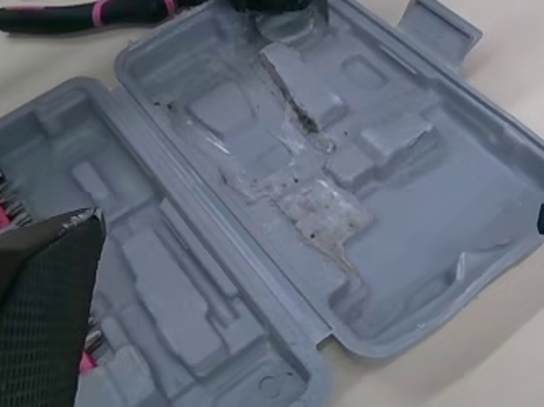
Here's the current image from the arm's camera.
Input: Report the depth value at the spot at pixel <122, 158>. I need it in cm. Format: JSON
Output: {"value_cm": 29.1}
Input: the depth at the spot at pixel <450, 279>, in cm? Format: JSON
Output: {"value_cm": 24.6}
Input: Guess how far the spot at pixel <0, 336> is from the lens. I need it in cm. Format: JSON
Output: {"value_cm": 6.6}
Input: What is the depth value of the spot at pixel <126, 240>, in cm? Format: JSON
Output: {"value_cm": 26.8}
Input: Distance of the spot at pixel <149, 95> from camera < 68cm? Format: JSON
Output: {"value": true}
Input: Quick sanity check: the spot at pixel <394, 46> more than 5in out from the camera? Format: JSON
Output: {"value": true}
